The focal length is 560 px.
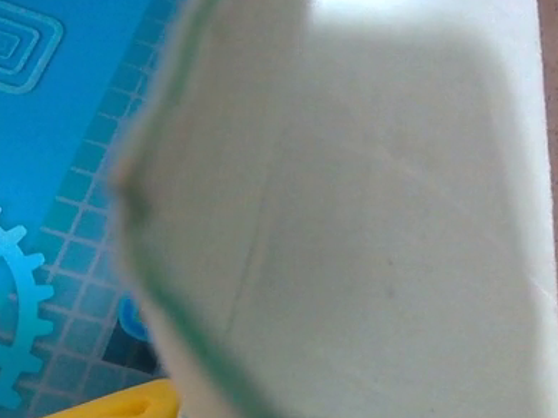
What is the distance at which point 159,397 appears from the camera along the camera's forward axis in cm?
8.4

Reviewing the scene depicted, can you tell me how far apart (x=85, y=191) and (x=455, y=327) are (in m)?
0.614

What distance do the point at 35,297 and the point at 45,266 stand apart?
3.2 centimetres

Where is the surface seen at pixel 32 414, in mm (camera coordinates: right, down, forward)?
(-233, 194, 545)

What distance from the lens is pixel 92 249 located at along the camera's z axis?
0.610m

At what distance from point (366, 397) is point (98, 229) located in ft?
1.950

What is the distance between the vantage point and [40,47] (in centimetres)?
68.6

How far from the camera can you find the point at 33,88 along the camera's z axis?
66.7 centimetres

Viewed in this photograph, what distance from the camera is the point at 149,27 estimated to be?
720 mm

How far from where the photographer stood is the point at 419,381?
0.062 m

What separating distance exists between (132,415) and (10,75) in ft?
2.236

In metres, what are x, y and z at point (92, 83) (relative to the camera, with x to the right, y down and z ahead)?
(-0.221, -0.149, 0.680)

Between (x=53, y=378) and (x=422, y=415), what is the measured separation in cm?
56.8

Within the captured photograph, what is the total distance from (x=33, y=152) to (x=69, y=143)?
3.8 cm

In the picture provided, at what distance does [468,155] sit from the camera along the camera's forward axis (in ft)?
0.241

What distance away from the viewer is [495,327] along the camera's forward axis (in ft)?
0.214

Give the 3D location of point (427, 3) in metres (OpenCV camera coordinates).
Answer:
(0.022, -0.031, 0.083)

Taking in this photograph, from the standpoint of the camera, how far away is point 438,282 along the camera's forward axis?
2.61 inches
